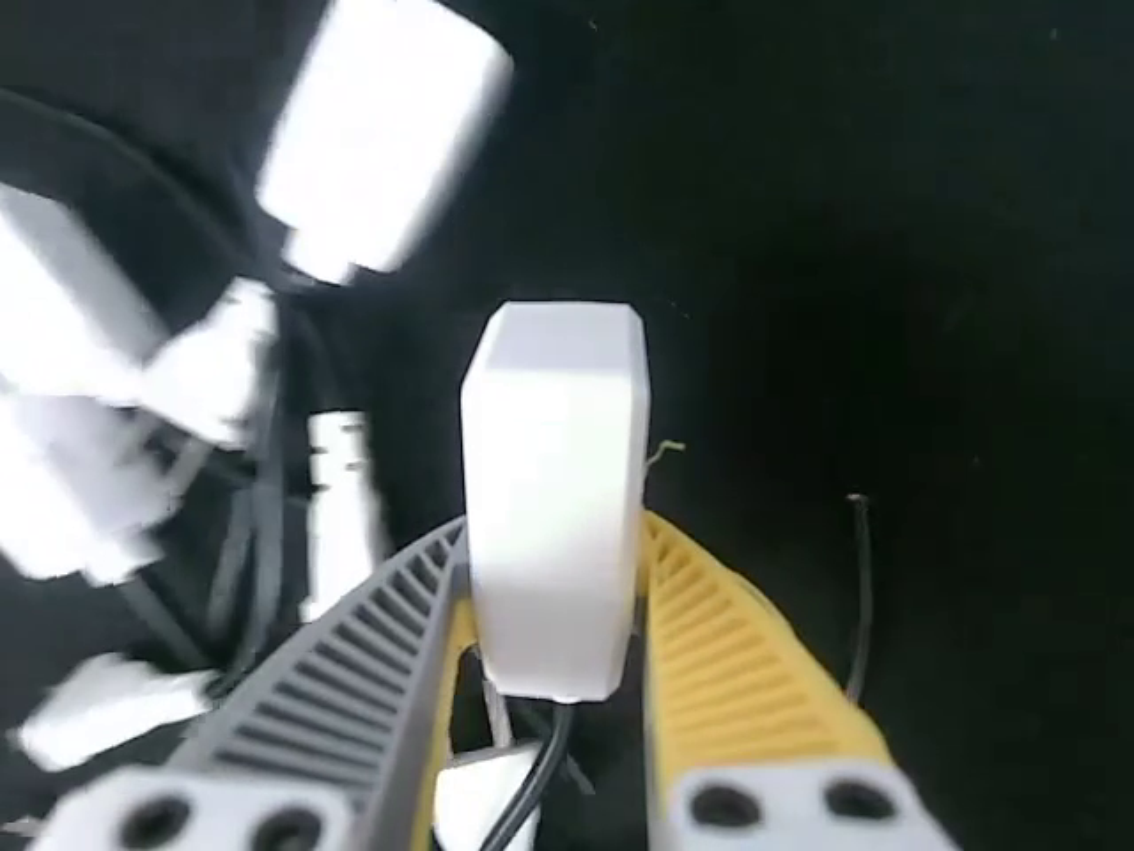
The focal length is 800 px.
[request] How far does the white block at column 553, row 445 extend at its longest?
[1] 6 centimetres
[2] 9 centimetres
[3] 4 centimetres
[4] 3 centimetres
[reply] 1
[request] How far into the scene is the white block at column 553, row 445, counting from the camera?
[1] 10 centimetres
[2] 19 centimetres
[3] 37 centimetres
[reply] 1
